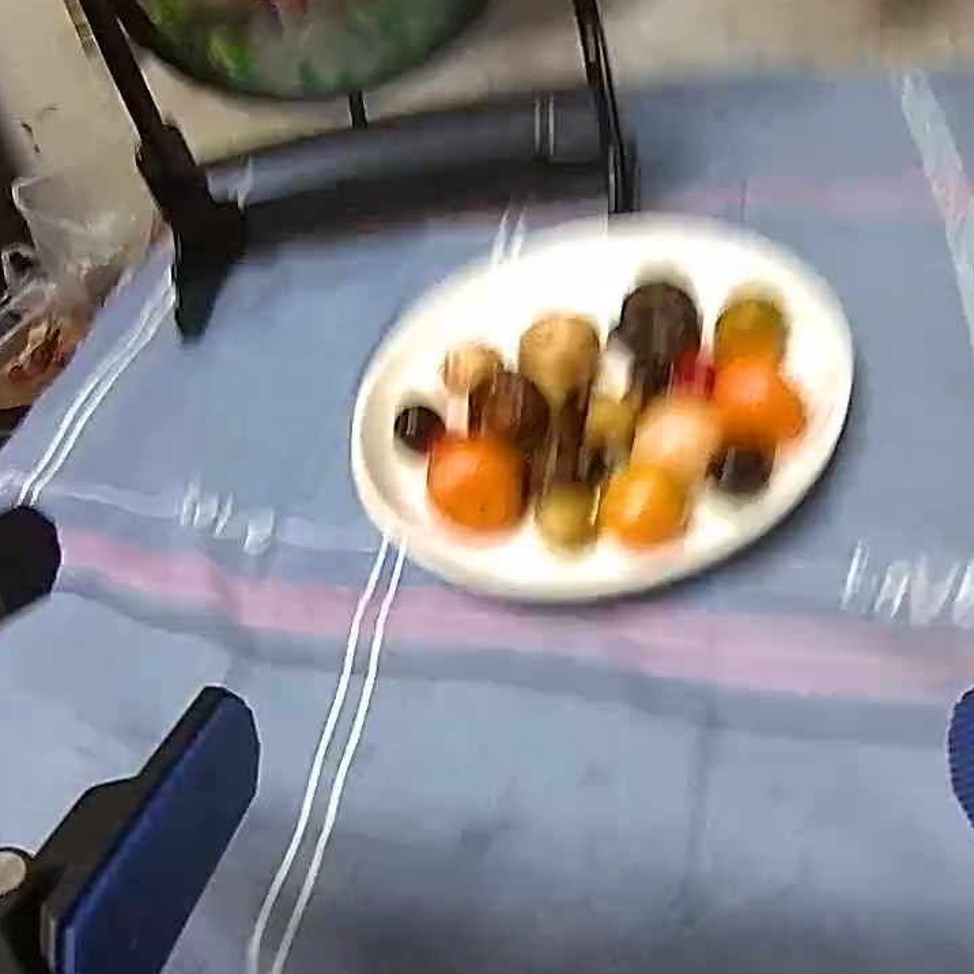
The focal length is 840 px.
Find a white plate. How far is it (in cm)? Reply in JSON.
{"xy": [592, 264], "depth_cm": 50.4}
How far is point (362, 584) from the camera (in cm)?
40.2
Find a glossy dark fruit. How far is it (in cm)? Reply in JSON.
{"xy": [418, 423], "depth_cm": 42.6}
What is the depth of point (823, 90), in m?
0.626
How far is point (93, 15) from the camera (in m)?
0.452
